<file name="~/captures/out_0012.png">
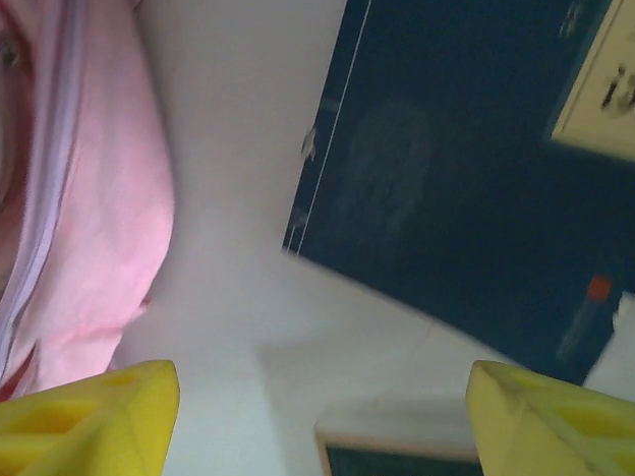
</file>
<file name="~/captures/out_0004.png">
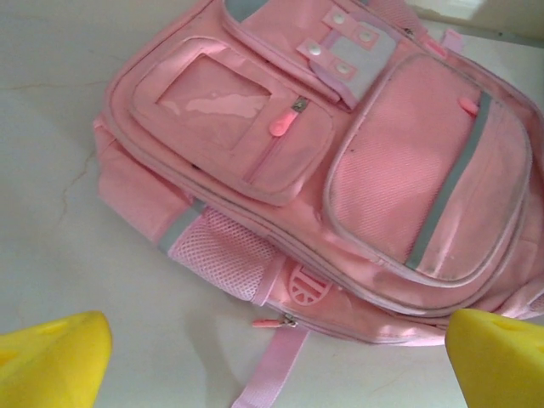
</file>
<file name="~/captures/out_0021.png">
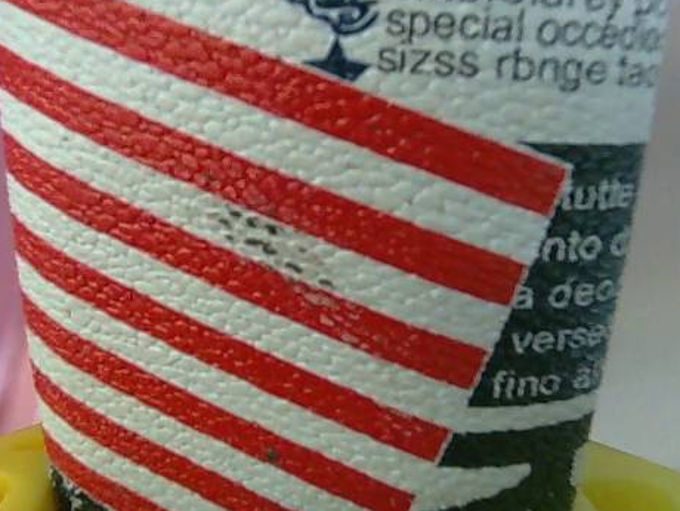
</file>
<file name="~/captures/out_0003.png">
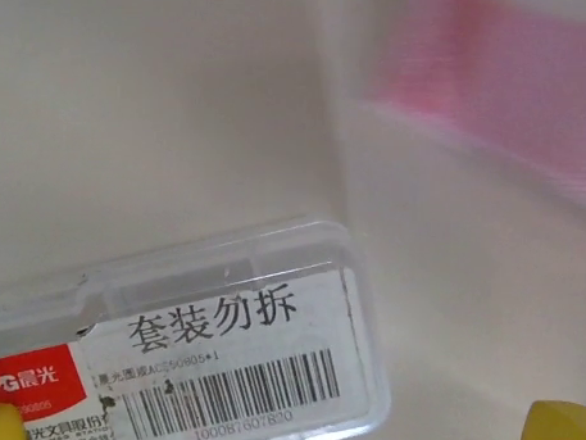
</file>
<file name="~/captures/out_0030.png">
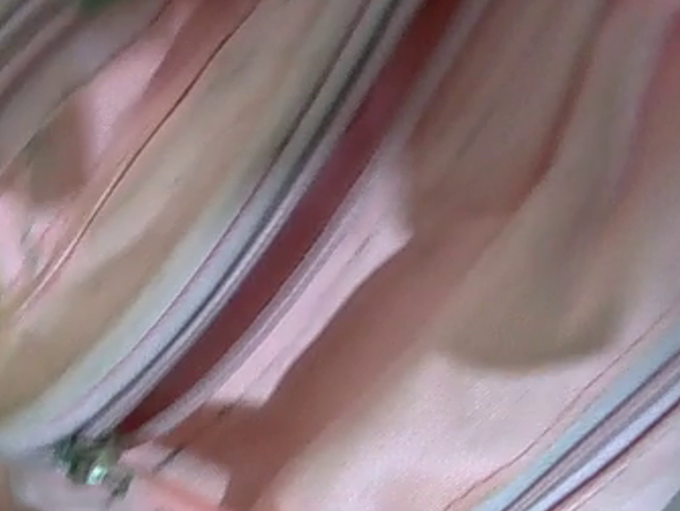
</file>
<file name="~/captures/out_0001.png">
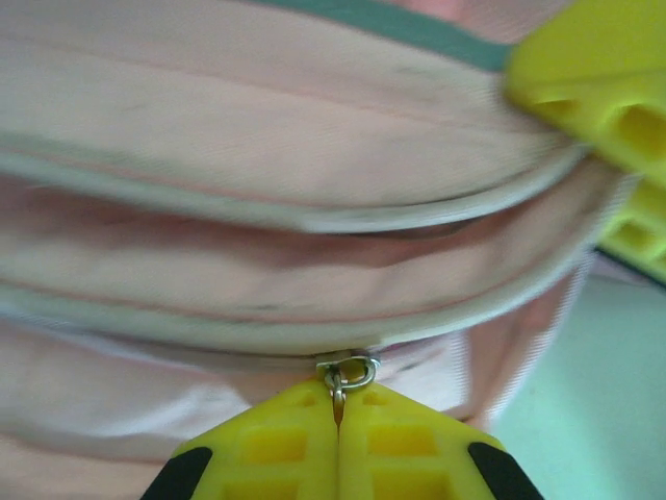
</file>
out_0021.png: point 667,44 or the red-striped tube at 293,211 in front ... The red-striped tube at 293,211
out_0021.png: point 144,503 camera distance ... 6.1 centimetres
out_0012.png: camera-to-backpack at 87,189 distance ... 16.4 centimetres
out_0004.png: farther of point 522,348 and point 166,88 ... Point 166,88
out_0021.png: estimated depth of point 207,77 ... 4.9 centimetres
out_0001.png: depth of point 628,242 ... 9.4 centimetres
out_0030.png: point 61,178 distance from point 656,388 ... 9.9 centimetres
